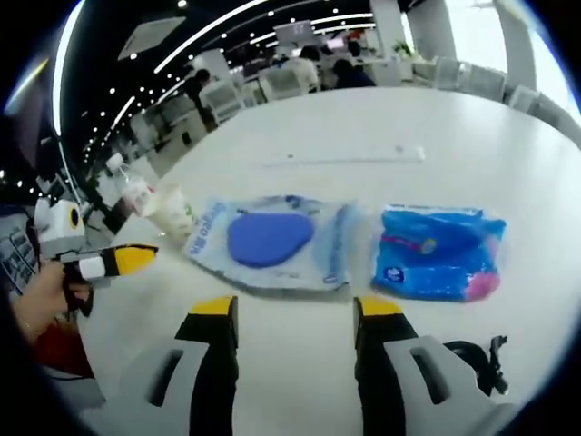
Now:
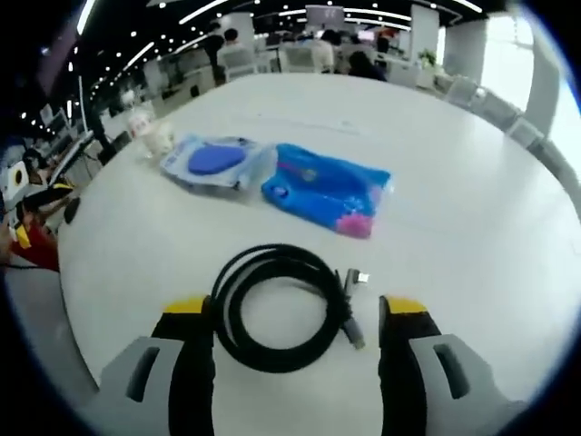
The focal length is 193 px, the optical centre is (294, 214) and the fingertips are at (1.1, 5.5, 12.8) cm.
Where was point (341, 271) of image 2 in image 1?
[485, 343]
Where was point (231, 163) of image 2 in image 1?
[300, 244]
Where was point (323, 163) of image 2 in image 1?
[439, 226]
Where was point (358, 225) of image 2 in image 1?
[485, 287]
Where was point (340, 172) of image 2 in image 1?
[459, 232]
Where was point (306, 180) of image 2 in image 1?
[424, 253]
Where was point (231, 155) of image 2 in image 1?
[295, 231]
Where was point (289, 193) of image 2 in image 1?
[404, 273]
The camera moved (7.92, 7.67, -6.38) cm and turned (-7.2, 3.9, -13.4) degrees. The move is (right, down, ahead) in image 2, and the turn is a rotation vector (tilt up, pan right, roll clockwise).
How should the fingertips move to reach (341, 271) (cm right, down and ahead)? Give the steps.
Same point in image 1: (485, 343)
Lens distortion: too large to triangulate
Estimated depth ≈ 16.2 cm
Right of the camera ≈ 4.2 cm
Down from the camera ≈ 5.0 cm
Offset = (right, down, depth) − fingertips = (4.2, 5.0, 16.2) − (1.1, 5.5, 12.8) = (3.1, -0.5, 3.4) cm
Would closing now pinch that exact spot? no
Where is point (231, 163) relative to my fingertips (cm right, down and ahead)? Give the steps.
Same point in image 1: (300, 244)
Lens distortion: small
Corrected for the turn = (300, 244) rotated by (7.2, -3.9, 13.4) degrees = (283, 219)
Shift in y = 219 − 163 = 56 px
Pixels from centre = 219 − 214 = 5 px
Depth = (focal length × move down − pixels from centre × move ahead) ÷ shift = (193 × 7.67 − 5 × (-6.38)) ÷ 56 = (1480.31 − (-31.9)) ÷ 56 = 1512.21 ÷ 56 = 27.0 cm
Right of the camera ≈ -9.3 cm
Down from the camera ≈ -7.6 cm
Offset = (right, down, depth) − fingertips = (-9.3, -7.6, 27.0) − (1.1, 5.5, 12.8) = (-10.4, -13.1, 14.2) cm
Would closing now pinch that exact spot? no
